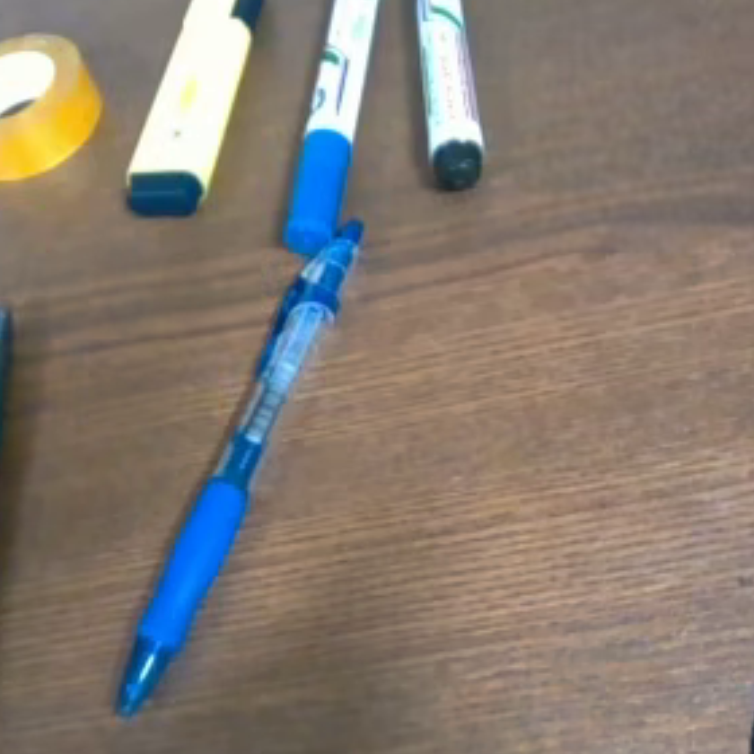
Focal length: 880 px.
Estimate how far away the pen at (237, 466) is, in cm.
23.0
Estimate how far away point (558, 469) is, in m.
0.209
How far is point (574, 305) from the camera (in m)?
0.234
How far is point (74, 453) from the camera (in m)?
0.235
